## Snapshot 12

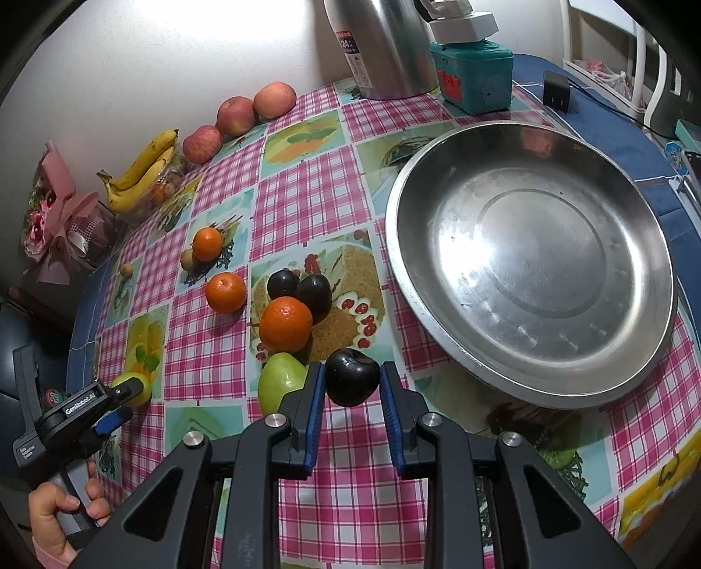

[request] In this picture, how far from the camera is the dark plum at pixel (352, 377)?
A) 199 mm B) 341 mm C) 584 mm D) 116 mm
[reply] D) 116 mm
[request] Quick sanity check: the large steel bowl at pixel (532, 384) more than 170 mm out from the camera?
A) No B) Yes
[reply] A) No
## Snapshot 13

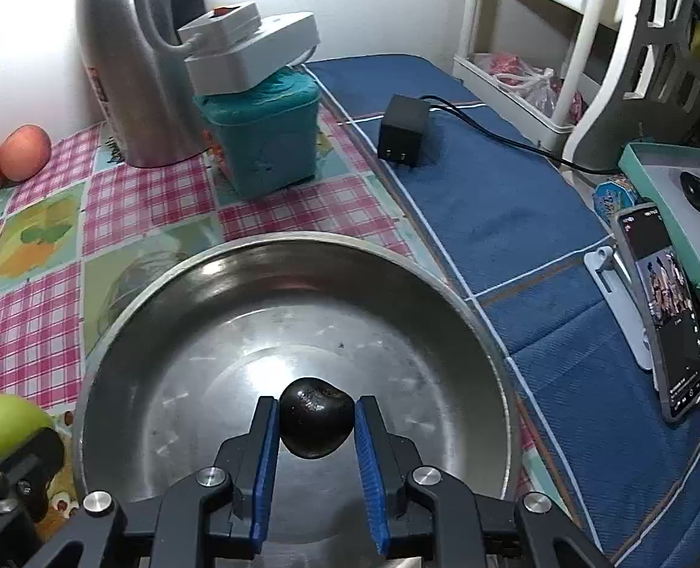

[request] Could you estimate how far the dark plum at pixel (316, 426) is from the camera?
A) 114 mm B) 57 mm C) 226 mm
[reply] A) 114 mm
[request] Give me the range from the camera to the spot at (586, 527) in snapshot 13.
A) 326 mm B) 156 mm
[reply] B) 156 mm
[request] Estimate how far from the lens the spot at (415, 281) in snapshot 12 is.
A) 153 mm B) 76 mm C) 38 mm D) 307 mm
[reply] A) 153 mm
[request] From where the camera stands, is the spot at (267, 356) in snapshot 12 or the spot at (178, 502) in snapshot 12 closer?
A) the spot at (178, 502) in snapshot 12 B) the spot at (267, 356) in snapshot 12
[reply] A) the spot at (178, 502) in snapshot 12
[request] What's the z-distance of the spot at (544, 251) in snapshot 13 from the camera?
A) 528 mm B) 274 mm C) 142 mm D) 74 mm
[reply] B) 274 mm
